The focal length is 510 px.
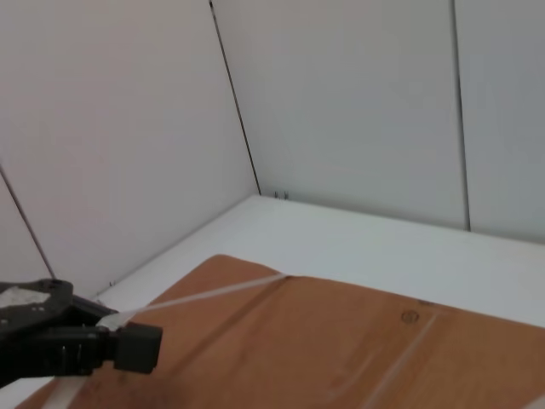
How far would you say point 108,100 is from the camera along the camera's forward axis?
0.764m

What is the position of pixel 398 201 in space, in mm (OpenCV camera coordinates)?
(182, -6, 780)

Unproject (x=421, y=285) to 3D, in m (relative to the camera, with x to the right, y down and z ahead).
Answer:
(0.170, 0.094, 0.612)

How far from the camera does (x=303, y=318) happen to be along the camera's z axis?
1.992ft

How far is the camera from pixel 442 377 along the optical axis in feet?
1.561

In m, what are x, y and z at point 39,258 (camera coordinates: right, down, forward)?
(-0.335, 0.074, 0.731)

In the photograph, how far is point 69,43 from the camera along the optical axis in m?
0.707

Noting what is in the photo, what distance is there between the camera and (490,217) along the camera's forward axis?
26.97 inches

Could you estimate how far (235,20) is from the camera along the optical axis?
844 mm

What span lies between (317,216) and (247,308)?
250mm

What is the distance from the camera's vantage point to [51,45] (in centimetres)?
69.0

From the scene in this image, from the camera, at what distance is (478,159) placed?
2.166 feet

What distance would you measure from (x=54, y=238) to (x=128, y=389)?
285 mm

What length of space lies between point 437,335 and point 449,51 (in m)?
0.331

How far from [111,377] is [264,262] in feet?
0.851

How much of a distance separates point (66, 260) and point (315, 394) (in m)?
0.445

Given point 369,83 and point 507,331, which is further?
point 369,83

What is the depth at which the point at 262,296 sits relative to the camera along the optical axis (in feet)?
2.196

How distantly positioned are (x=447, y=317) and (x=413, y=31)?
34.4 centimetres

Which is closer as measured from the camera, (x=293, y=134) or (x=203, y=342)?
(x=203, y=342)

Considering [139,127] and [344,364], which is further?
[139,127]
